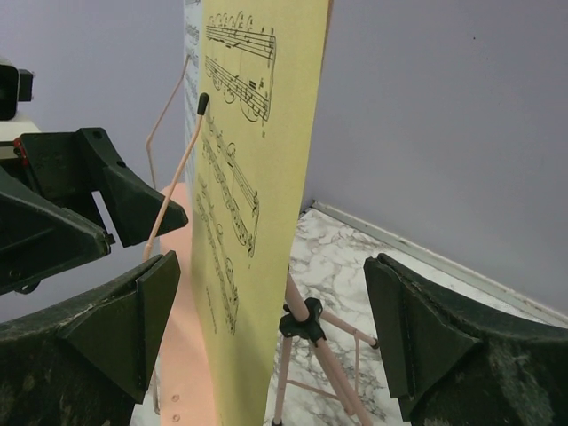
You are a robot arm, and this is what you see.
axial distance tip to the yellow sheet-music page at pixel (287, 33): 0.7 in
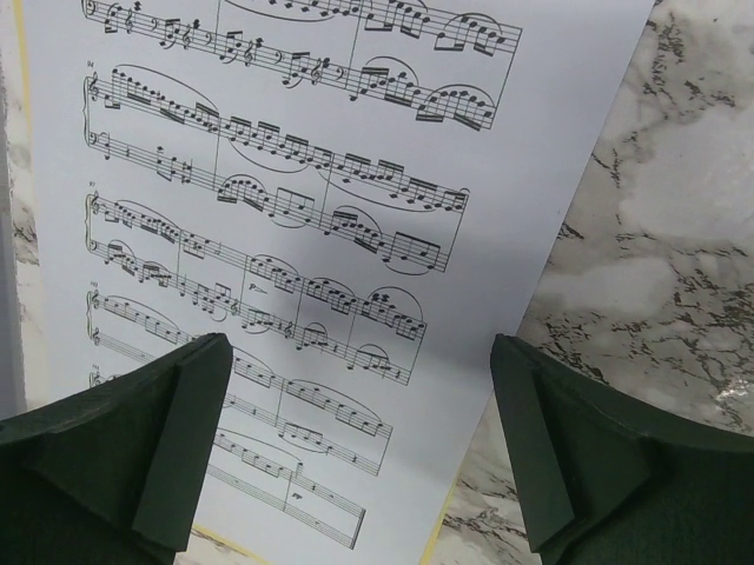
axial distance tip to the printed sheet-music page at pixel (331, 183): 1.8 in
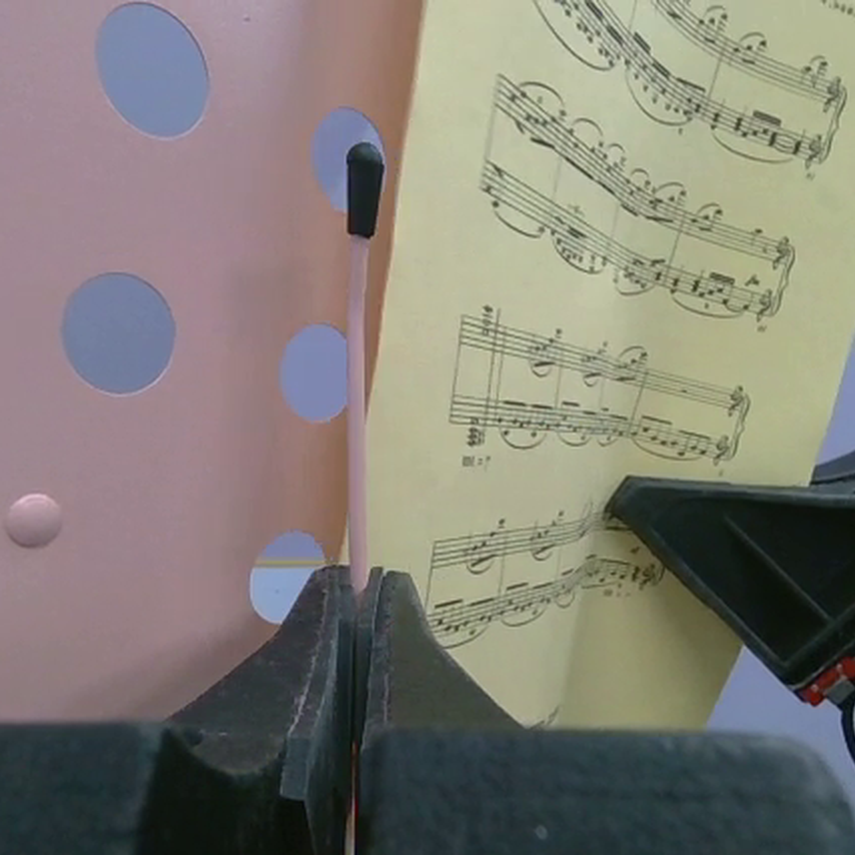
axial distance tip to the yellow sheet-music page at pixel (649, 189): 5.1 in
